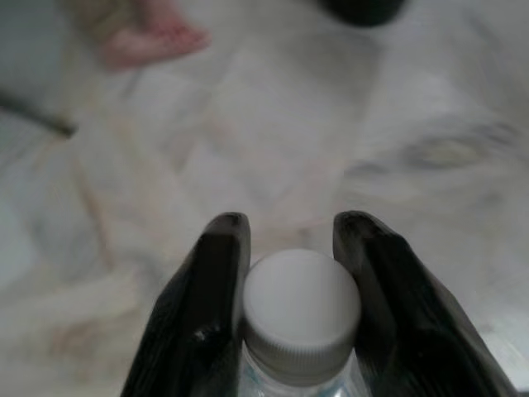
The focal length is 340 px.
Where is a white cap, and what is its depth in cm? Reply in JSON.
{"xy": [302, 297], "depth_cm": 7.5}
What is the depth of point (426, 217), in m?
0.76
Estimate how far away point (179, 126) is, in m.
0.81
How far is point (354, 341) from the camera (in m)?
0.07
